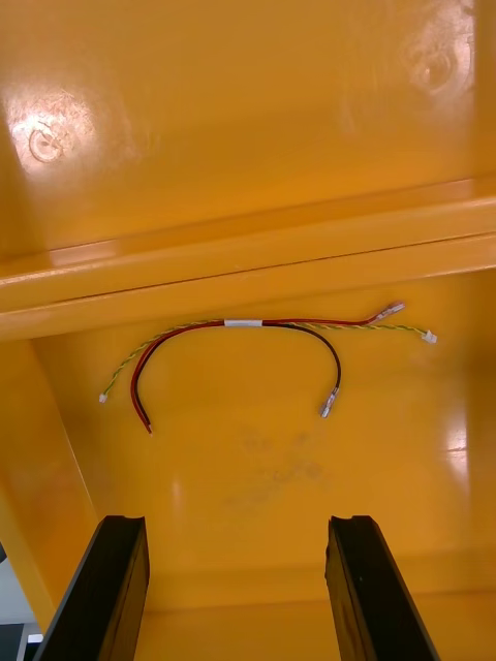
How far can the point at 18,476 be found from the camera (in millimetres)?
235

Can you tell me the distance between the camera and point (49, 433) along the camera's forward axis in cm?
26.9

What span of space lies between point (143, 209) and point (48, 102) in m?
0.074

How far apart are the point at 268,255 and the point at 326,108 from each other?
98mm

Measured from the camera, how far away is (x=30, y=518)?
240 millimetres

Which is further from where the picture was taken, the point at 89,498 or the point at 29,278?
the point at 89,498

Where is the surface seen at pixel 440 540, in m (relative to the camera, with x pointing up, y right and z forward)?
(-0.157, 0.150, 0.301)

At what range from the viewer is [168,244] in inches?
7.35

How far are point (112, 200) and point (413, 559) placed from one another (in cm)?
33.2

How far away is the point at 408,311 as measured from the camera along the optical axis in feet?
0.802

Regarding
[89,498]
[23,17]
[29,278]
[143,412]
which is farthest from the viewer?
[89,498]

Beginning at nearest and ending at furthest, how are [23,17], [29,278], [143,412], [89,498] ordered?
[29,278] < [23,17] < [143,412] < [89,498]

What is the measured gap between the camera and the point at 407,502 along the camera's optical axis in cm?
29.0

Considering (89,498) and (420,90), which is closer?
(420,90)

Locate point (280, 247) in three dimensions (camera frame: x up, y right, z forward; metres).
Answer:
(0.035, 0.018, 0.174)

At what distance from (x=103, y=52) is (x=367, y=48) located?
0.441 ft

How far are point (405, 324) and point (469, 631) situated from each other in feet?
0.782

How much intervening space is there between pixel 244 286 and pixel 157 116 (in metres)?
0.112

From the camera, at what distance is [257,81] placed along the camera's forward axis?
20.9cm

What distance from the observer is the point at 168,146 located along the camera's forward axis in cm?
22.1

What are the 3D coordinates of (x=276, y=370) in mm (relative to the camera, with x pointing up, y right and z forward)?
(-26, 24, 262)

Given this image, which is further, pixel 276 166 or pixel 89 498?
pixel 89 498

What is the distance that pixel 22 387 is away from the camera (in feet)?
0.821
